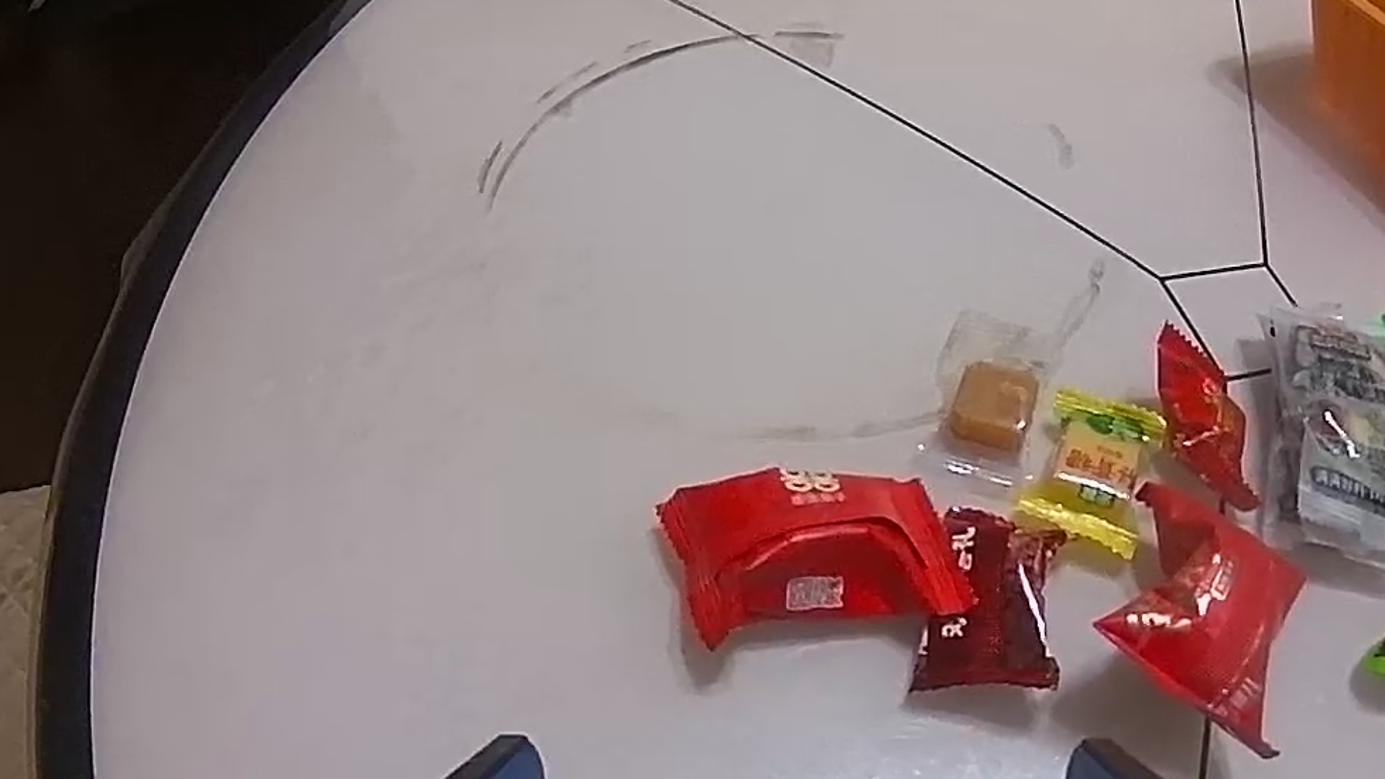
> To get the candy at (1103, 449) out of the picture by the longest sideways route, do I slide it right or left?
Left
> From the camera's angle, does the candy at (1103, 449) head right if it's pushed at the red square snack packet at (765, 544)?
No
